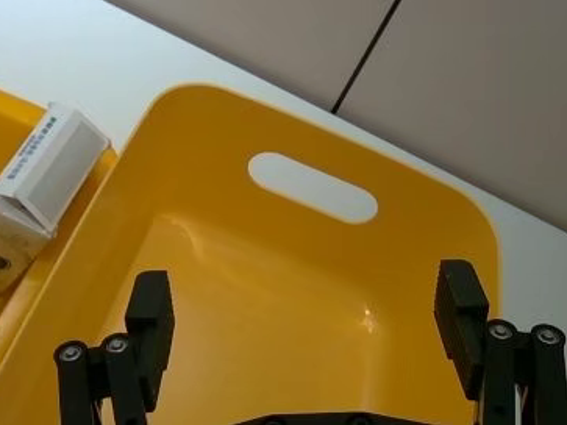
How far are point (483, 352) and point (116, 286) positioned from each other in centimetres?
24.2

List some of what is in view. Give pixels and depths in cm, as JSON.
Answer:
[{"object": "cream carton", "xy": [30, 199], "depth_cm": 25.6}]

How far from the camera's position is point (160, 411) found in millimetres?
330

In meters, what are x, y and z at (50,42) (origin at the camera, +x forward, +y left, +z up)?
(0.438, 0.166, 0.121)

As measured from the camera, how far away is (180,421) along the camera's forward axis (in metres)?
0.33

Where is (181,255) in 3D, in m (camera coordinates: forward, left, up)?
(0.380, 0.063, -0.027)

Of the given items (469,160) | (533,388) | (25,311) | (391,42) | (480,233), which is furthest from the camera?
(469,160)

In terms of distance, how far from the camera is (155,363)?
156 millimetres

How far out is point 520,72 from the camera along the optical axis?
0.42 m

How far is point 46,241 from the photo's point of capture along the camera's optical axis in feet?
0.87

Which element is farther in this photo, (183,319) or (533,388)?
(183,319)

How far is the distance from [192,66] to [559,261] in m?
0.34

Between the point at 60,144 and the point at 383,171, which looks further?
the point at 383,171

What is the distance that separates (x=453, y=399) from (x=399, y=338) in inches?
3.11

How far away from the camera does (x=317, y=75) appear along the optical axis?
0.48 metres

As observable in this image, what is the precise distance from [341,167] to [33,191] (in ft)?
0.51

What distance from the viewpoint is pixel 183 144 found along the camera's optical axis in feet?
1.12

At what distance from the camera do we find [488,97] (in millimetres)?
442
